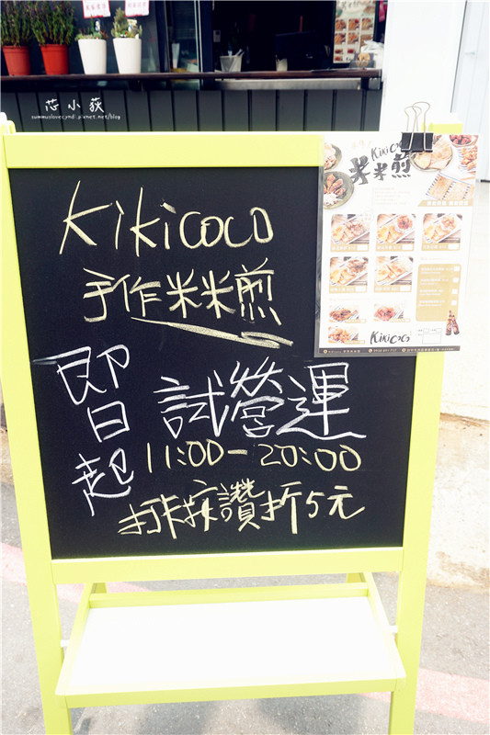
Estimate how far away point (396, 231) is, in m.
0.55
